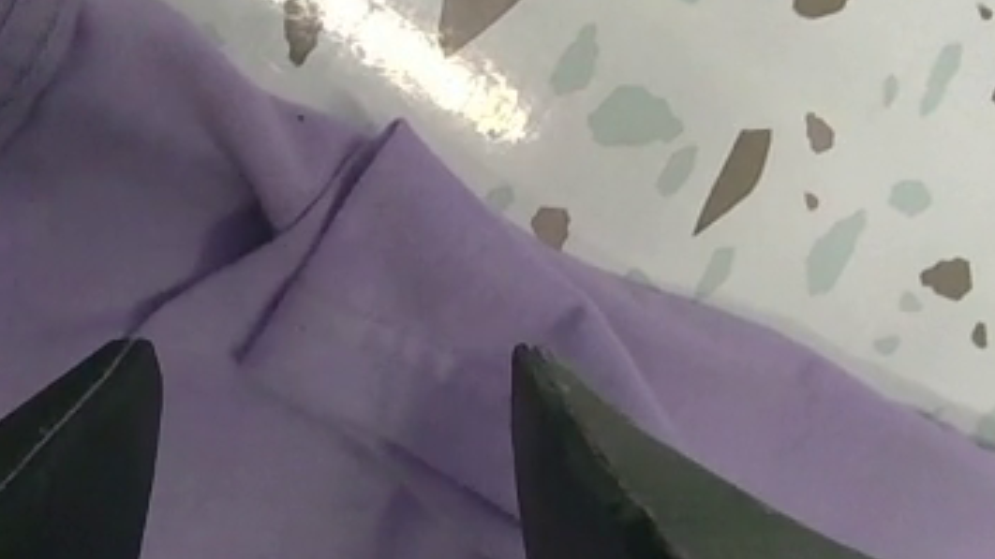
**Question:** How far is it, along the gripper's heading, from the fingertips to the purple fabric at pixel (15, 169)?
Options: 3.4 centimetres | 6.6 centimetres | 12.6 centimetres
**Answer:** 3.4 centimetres

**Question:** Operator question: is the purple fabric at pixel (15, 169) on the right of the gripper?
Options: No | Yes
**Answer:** No

